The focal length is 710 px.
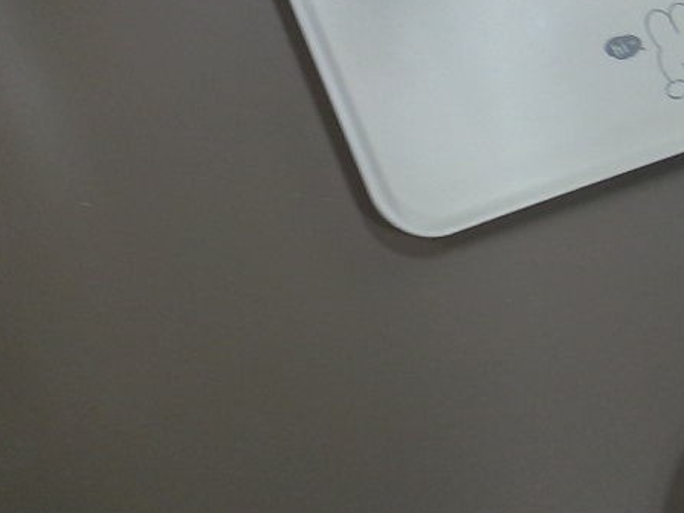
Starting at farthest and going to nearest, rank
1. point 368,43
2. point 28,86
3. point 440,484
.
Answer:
1. point 368,43
2. point 28,86
3. point 440,484

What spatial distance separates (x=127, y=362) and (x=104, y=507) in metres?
0.071

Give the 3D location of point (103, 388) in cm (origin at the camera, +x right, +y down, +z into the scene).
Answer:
(-12.3, 6.8, 37.9)

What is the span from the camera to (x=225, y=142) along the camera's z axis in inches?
16.48

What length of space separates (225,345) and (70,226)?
0.107 metres

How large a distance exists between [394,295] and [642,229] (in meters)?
0.164

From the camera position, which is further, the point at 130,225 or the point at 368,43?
the point at 368,43

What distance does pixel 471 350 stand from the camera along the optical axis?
0.405 meters

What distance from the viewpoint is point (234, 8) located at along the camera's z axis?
1.445 ft

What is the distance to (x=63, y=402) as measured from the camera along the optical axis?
0.376 metres

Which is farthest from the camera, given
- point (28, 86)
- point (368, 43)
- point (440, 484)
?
point (368, 43)

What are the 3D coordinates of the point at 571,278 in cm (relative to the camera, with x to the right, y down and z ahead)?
(13.8, 1.3, 42.2)

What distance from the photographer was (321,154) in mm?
424

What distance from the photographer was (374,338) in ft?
1.315

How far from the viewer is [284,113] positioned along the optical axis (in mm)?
427

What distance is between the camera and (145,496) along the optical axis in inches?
14.54

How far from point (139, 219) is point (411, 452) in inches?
7.76

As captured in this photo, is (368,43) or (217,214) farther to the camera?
(368,43)

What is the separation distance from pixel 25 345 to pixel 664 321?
0.361m

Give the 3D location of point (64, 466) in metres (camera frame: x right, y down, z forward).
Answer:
(-0.138, 0.104, 0.369)

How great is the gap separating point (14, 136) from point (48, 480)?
18.6 centimetres

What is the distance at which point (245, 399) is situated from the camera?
0.386 m
